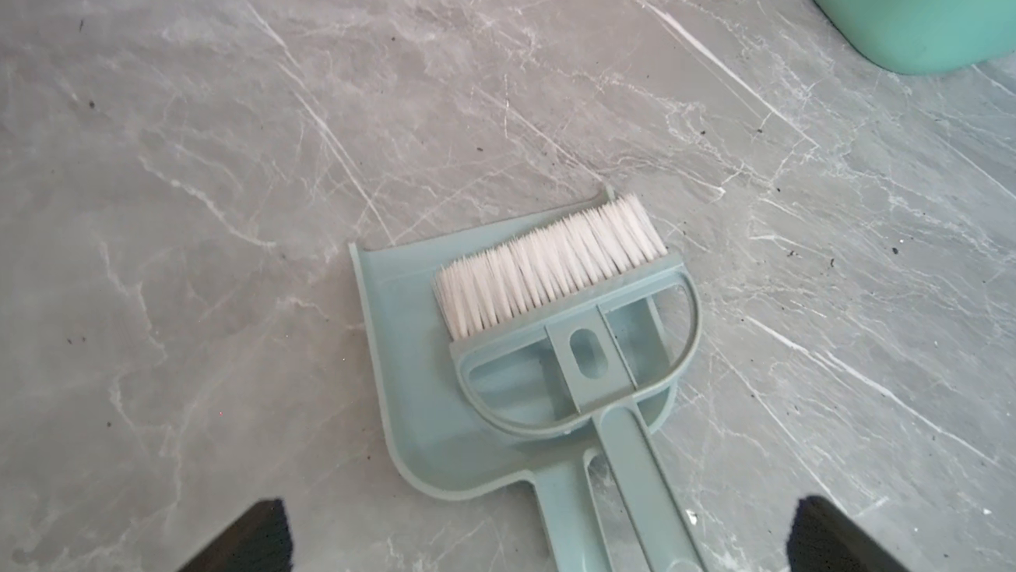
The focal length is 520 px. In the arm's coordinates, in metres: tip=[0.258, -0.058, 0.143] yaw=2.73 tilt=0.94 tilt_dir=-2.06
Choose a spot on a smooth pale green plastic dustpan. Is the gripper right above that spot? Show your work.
Smooth pale green plastic dustpan: pixel (459, 458)
Spot straight below the gripper: (502, 524)
Error right in the image ~ -0.019 m
Error up in the image ~ 0.022 m
Image right, in the arm's axes = (cos(yaw), sin(yaw)) = (cos(2.73), sin(2.73)) = (-0.916, 0.400)
Image up, in the arm's axes = (-sin(yaw), cos(yaw)) = (-0.400, -0.916)
Move = error right * image right + error up * image up = -0.019 * (-0.916, 0.400) + 0.022 * (-0.400, -0.916) = (0.009, -0.028) m
New position = tip + move = (0.258, -0.058) + (0.009, -0.028) = (0.267, -0.086) m
Length of the move = sqrt(0.009**2 + (-0.028)**2) = 0.029 m
Lined up (within 0.02 m)? 0.029 >= 0.02, so no
